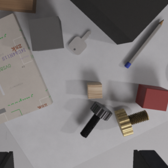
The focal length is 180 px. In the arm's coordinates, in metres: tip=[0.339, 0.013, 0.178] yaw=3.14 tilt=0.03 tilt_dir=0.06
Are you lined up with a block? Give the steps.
Block: at (94, 90)
Spot straight below the gripper: (76, 83)
Error right in the image ≈ 0.033 m
Error up in the image ≈ -0.008 m
Image right, in the arm's axes = (cos(yaw), sin(yaw)) = (cos(3.14), sin(3.14)) = (-1.000, 0.002)
Image up, in the arm's axes = (-sin(yaw), cos(yaw)) = (-0.002, -1.000)
Move = error right * image right + error up * image up = 0.033 * (-1.000, 0.002) + (-0.008) * (-0.002, -1.000) = (-0.033, 0.008) m
Goal = tip + move = (0.339, 0.013) + (-0.033, 0.008) = (0.306, 0.021) m
Distance to move = sqrt((-0.033)^2 + 0.008^2) = 0.034 m
Lined up (within 0.02 m)? 0.034 >= 0.02, so no
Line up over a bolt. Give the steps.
Bolt: at (99, 113)
Spot straight below the gripper: (76, 83)
Error right in the image ≈ 0.040 m
Error up in the image ≈ -0.047 m
Image right, in the arm's axes = (cos(yaw), sin(yaw)) = (cos(3.14), sin(3.14)) = (-1.000, 0.002)
Image up, in the arm's axes = (-sin(yaw), cos(yaw)) = (-0.002, -1.000)
Move = error right * image right + error up * image up = 0.040 * (-1.000, 0.002) + (-0.047) * (-0.002, -1.000) = (-0.040, 0.047) m
Goal = tip + move = (0.339, 0.013) + (-0.040, 0.047) = (0.299, 0.060) m
Distance to move = sqrt((-0.040)^2 + 0.047^2) = 0.062 m
Lined up to begin with (within 0.02 m)? 0.062 >= 0.02, so no
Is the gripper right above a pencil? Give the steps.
Pencil: at (144, 44)
Spot straight below the gripper: (76, 83)
Error right in the image ≈ 0.121 m
Error up in the image ≈ 0.070 m
Image right, in the arm's axes = (cos(yaw), sin(yaw)) = (cos(3.14), sin(3.14)) = (-1.000, 0.002)
Image up, in the arm's axes = (-sin(yaw), cos(yaw)) = (-0.002, -1.000)
Move = error right * image right + error up * image up = 0.121 * (-1.000, 0.002) + 0.070 * (-0.002, -1.000) = (-0.121, -0.070) m
Goal = tip + move = (0.339, 0.013) + (-0.121, -0.070) = (0.218, -0.057) m
Distance to move = sqrt((-0.121)^2 + (-0.070)^2) = 0.140 m
Lined up (within 0.02 m)? 0.140 >= 0.02, so no
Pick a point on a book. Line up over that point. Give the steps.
Book: at (4, 69)
Spot straight below the gripper: (76, 83)
Error right in the image ≈ -0.131 m
Error up in the image ≈ 0.031 m
Image right, in the arm's axes = (cos(yaw), sin(yaw)) = (cos(3.14), sin(3.14)) = (-1.000, 0.002)
Image up, in the arm's axes = (-sin(yaw), cos(yaw)) = (-0.002, -1.000)
Move = error right * image right + error up * image up = -0.131 * (-1.000, 0.002) + 0.031 * (-0.002, -1.000) = (0.131, -0.031) m
Goal = tip + move = (0.339, 0.013) + (0.131, -0.031) = (0.470, -0.018) m
Distance to move = sqrt(0.131^2 + (-0.031)^2) = 0.135 m
Lined up to begin with (within 0.02 m)? 0.135 >= 0.02, so no
